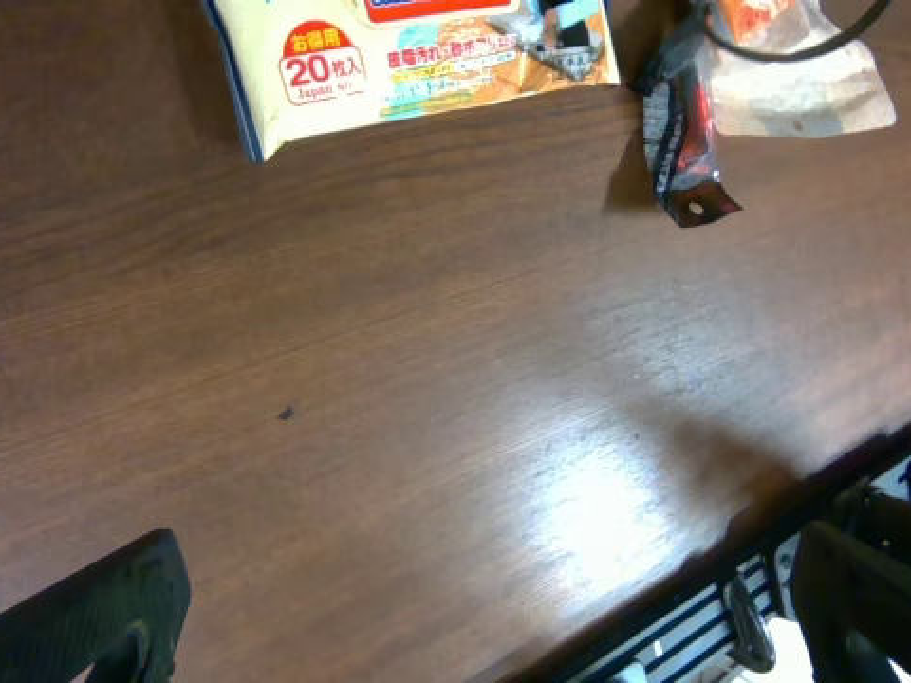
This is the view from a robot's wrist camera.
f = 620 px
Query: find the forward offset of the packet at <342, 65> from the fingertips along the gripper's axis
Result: ~252 millimeters
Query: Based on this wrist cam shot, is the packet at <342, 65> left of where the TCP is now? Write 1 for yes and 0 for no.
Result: 1
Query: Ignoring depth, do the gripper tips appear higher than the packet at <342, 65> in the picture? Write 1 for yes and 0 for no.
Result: 0
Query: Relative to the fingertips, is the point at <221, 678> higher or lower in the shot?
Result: lower
